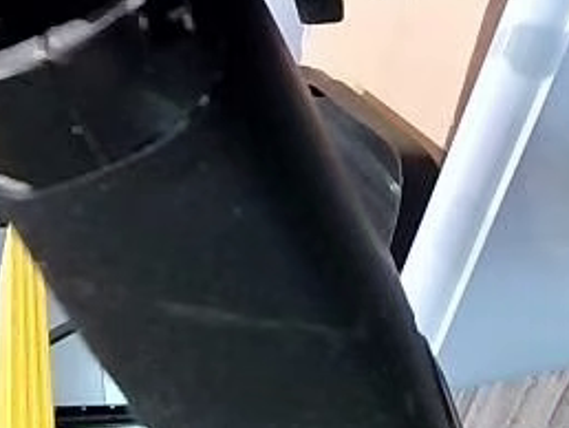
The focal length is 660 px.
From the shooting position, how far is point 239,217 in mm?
72

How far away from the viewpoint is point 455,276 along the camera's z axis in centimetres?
33.6

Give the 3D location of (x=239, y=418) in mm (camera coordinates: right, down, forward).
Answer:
(-5, 25, 87)

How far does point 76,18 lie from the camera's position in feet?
0.20

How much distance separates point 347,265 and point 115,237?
0.03 m

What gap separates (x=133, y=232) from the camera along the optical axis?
0.07 meters

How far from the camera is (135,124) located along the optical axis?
0.06 m

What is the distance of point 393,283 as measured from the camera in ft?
0.29

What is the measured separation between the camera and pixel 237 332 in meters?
0.08

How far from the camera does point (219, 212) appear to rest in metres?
0.07

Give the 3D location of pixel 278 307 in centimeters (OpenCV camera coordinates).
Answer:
(0.0, 1.0, 7.9)

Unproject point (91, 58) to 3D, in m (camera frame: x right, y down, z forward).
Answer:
(-0.017, -0.014, 0.059)

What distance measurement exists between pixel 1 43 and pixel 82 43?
0.43 inches

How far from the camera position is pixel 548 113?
1.016ft

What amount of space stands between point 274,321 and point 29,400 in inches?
31.91

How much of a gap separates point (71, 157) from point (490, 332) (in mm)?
352

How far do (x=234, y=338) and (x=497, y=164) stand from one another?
25.5 cm
